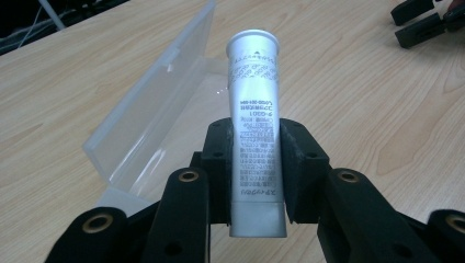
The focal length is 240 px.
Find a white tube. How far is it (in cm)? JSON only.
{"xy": [252, 50], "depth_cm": 11.9}
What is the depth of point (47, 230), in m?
0.19
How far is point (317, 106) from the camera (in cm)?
24.0
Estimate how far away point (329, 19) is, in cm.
33.4
